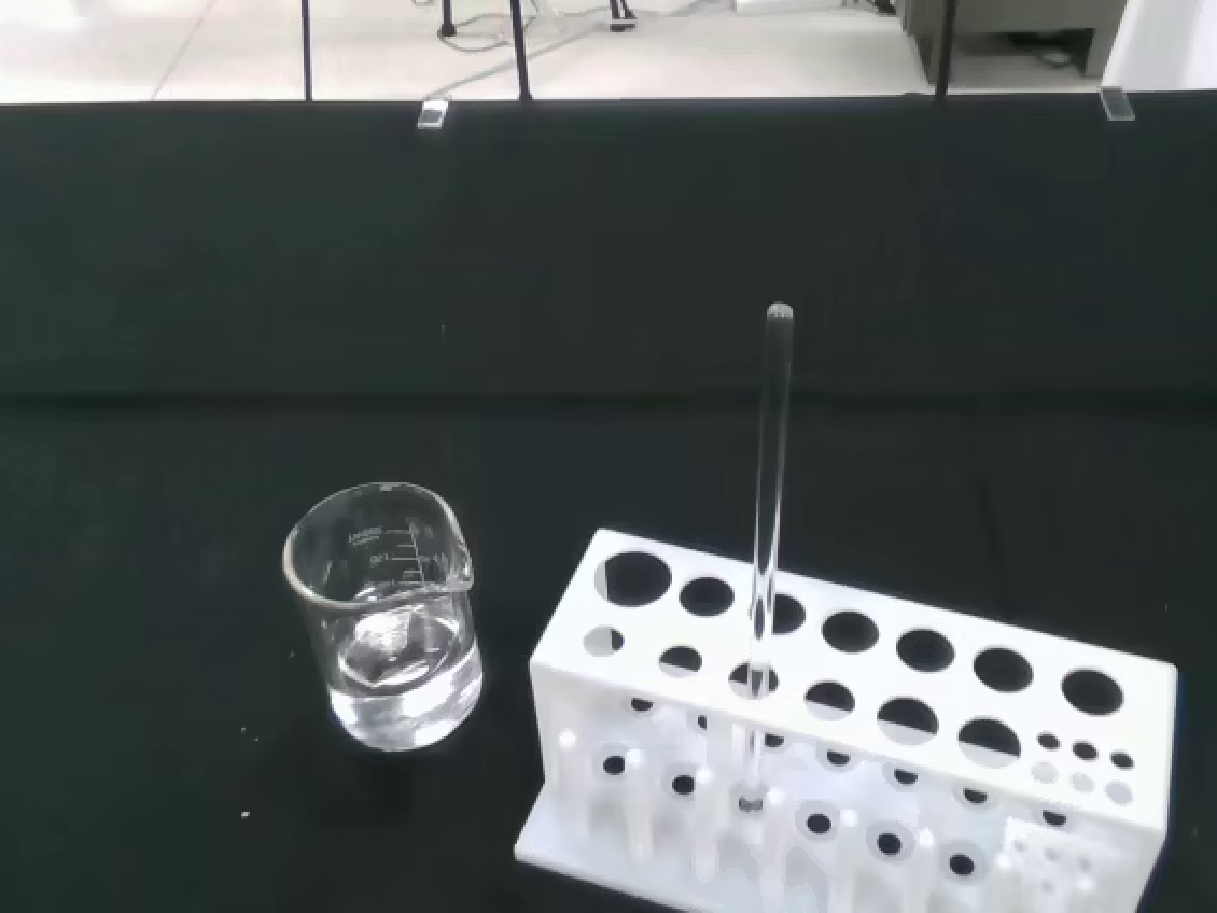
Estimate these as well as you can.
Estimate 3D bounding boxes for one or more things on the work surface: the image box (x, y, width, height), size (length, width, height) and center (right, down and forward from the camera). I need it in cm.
- glass beaker: [282, 482, 200, 270]; [6.9, 6.6, 9.7]; [-9.0, 6.8, 56.2] cm

